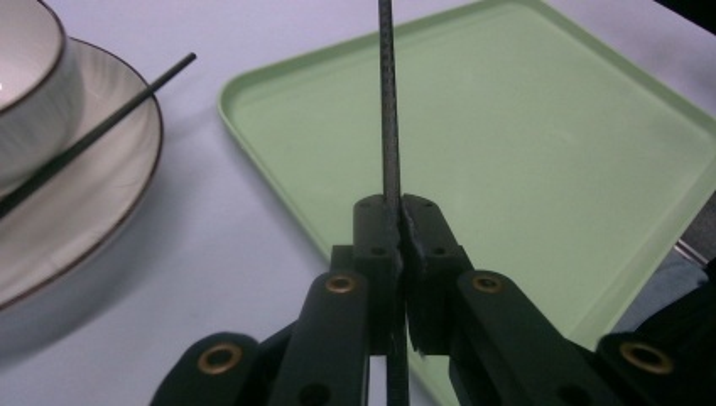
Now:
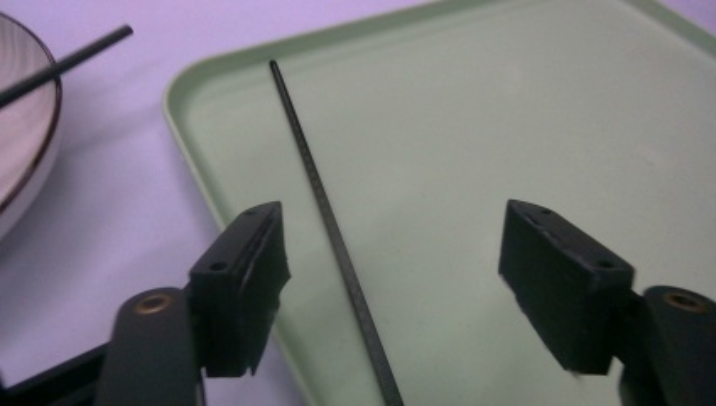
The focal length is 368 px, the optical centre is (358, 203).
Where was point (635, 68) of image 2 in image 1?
[555, 72]
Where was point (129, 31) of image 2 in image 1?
[194, 57]
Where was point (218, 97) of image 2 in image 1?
[253, 102]
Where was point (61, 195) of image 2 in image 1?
[154, 178]
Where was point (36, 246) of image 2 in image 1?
[147, 213]
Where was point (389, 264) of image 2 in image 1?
hidden
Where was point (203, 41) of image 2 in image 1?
[231, 58]
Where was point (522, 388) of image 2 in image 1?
hidden
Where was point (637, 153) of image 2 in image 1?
[555, 134]
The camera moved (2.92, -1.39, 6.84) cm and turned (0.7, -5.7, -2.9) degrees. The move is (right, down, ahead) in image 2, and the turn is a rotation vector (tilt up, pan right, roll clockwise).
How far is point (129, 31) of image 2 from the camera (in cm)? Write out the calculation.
In image 1: (194, 57)
Lens distortion: small
With the camera's turn undone = (194, 57) rotated by (-0.7, 5.7, 2.9) degrees = (244, 61)
Parallax in x = 244 - 129 = 115 px
Pixels from centre = 244 - 358 = -114 px
Depth = (focal length * move right - pixels from centre * move ahead) / parallax = (368 * 2.92 - (-114) * 6.84) / 115 = (1074.56 - (-779.76)) / 115 = 1854.32 / 115 = 16.1 cm
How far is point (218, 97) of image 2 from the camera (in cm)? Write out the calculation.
In image 1: (253, 102)
Lens distortion: small
With the camera's turn undone = (253, 102) rotated by (-0.7, 5.7, 2.9) degrees = (297, 105)
Parallax in x = 297 - 218 = 79 px
Pixels from centre = 297 - 358 = -61 px
Depth = (focal length * move right - pixels from centre * move ahead) / parallax = (368 * 2.92 - (-61) * 6.84) / 79 = (1074.56 - (-417.24)) / 79 = 1491.8 / 79 = 18.9 cm
